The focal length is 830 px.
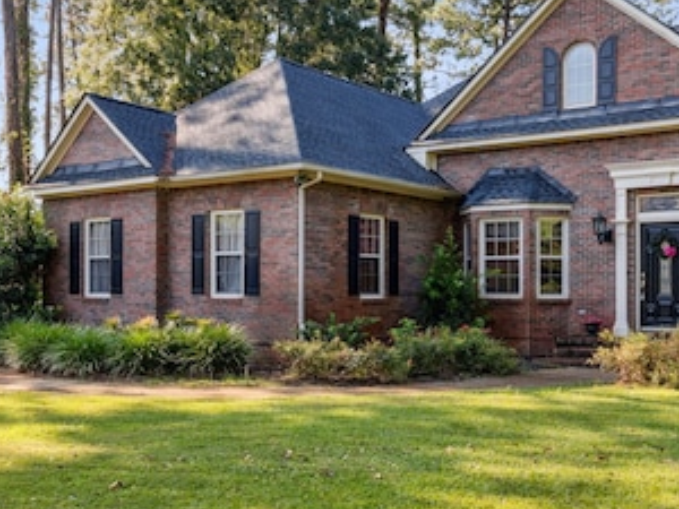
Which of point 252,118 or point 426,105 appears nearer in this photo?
point 252,118

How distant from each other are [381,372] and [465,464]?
20.2 feet

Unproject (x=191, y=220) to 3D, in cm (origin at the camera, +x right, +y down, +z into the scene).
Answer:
(-291, -65, 1646)

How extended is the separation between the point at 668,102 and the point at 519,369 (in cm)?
556

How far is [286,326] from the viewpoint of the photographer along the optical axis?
14681 mm

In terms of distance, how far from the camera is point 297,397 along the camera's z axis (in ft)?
34.4

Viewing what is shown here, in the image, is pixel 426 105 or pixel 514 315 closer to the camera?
pixel 514 315

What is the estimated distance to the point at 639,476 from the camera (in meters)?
5.78

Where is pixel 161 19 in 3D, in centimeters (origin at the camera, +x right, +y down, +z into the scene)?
(-551, -730, 2637)

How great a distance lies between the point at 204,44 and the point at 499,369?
17.1 m

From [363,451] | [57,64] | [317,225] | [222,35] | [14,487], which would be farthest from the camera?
[57,64]

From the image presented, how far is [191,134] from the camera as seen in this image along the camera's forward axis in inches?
698

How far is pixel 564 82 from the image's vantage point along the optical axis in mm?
15941

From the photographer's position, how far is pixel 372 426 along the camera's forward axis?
7.87 metres

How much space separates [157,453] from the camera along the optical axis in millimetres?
6709

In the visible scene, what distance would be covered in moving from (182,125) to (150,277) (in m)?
3.68

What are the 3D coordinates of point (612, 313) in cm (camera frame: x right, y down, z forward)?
(504, 109, 1501)

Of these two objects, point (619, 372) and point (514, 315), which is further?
point (514, 315)

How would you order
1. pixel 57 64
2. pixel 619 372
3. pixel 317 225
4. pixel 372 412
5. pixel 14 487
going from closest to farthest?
pixel 14 487, pixel 372 412, pixel 619 372, pixel 317 225, pixel 57 64

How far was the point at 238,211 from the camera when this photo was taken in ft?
51.4

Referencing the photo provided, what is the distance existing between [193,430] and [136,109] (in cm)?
1233

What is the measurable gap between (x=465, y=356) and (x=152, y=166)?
758 cm

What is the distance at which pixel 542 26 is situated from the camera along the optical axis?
16.2 m
